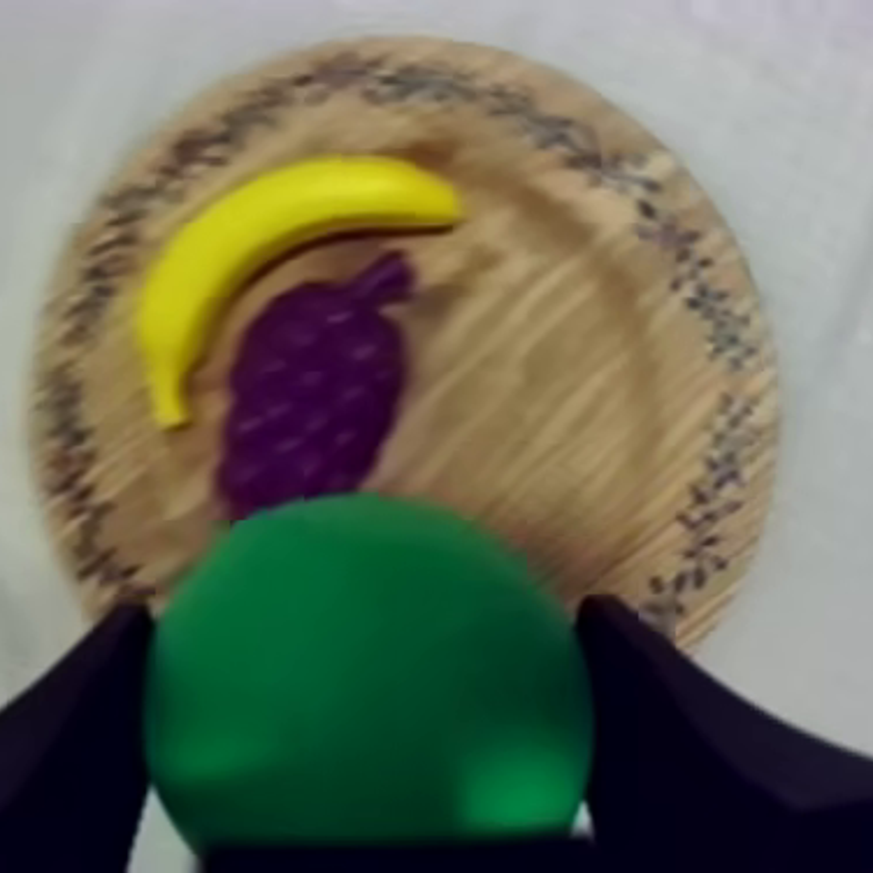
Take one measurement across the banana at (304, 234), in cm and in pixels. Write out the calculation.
Physical size: about 13.6 cm
Edge pixels: (142, 354), (403, 161)
Size in pixels = sqrt((403 - 142)^2 + (354 - 161)^2) = 325 px
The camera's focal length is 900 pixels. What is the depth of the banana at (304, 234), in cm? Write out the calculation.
Depth = focal length * physical size / size in pixels = 900 * 13.6 / 325 = 37.7 cm
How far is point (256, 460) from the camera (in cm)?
34.5
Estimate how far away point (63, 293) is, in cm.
40.2
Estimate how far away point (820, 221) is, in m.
0.34
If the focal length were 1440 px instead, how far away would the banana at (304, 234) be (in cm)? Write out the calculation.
Depth = focal length * physical size / size in pixels = 1440 * 13.6 / 325 = 60.3 cm
